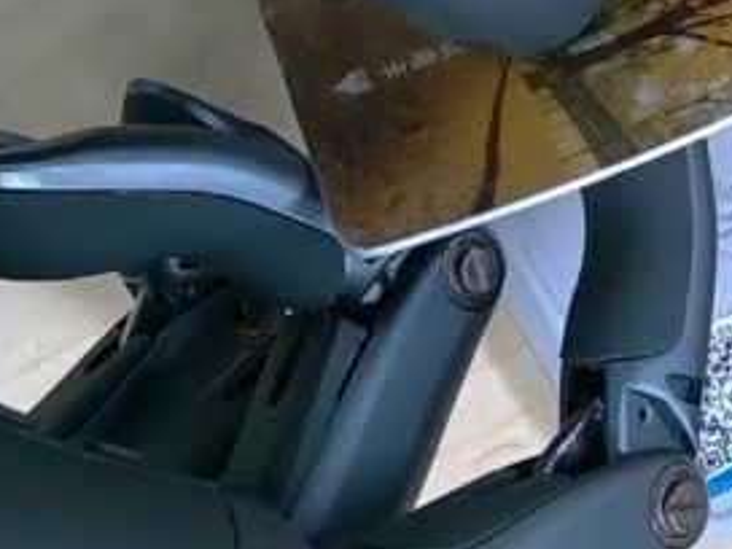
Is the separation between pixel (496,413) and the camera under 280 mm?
yes
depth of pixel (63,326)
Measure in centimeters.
about 18.2 cm
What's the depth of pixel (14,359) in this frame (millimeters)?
about 185 mm
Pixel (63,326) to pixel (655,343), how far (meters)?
about 0.093 m
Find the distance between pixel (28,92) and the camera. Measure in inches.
about 6.7 in
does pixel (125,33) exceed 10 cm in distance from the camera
yes
